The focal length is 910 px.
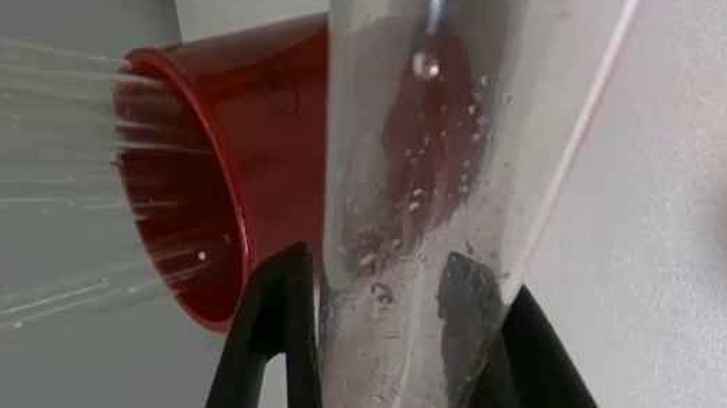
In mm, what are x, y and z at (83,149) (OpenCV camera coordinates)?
(-132, -25, 427)

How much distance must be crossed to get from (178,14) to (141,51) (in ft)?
0.647

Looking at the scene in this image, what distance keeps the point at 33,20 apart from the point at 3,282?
12.0cm

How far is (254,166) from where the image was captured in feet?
0.736

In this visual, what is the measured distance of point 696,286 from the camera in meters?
0.233

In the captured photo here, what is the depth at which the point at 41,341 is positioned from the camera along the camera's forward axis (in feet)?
1.421

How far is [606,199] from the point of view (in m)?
0.250

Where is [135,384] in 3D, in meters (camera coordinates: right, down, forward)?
(-0.121, 0.096, 0.470)

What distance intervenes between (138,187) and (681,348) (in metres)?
0.167

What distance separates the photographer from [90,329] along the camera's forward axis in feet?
1.472

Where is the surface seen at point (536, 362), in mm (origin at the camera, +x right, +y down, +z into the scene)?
(20, 19, 108)

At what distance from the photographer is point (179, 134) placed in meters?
0.283

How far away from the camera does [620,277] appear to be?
25.3 centimetres

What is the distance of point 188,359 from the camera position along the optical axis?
1.596 ft

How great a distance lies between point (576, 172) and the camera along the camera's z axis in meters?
0.256
